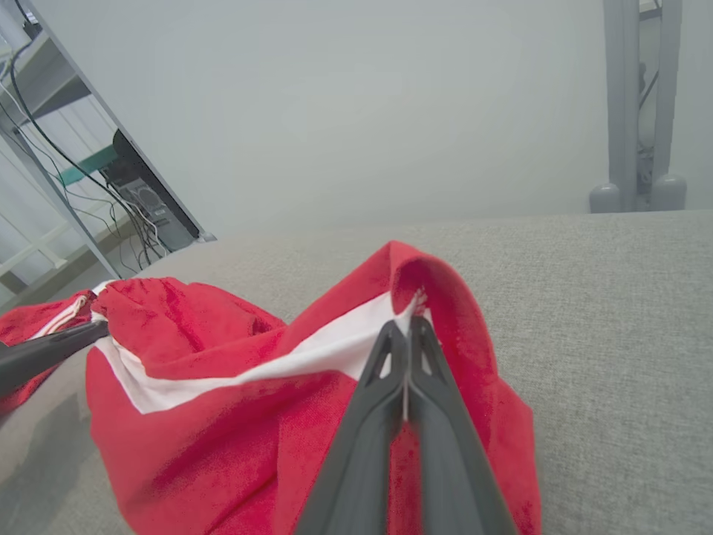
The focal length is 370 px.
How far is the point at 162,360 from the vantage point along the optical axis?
209 millimetres

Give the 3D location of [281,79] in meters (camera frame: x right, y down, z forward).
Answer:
(-0.122, -0.313, 0.650)

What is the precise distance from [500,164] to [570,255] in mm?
362

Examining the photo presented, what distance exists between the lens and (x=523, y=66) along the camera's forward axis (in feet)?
1.479

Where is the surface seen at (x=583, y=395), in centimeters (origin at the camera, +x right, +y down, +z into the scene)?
(9.6, 5.4, 14.1)

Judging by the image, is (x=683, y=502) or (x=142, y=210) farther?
(x=142, y=210)

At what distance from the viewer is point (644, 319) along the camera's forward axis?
15.9 cm

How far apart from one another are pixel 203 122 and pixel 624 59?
73.9cm

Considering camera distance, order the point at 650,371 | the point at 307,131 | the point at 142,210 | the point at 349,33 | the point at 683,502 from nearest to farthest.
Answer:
the point at 683,502
the point at 650,371
the point at 349,33
the point at 307,131
the point at 142,210

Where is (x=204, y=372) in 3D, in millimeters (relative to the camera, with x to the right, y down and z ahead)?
(-73, 51, 183)

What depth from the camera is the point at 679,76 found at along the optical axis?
0.376 m

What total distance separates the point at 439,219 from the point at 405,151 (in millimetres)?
132

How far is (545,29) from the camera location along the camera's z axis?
0.416 m

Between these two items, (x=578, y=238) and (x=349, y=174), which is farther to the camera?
(x=349, y=174)

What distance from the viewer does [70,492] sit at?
0.237m

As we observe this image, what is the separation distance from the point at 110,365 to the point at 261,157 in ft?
2.089

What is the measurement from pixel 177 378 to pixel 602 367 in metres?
0.204

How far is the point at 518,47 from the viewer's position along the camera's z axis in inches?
17.39

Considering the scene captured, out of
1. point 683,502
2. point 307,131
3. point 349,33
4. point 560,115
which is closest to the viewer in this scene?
point 683,502

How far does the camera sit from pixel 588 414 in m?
0.134

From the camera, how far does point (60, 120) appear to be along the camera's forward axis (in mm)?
2315

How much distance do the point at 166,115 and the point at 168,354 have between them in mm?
785

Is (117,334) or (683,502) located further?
(117,334)
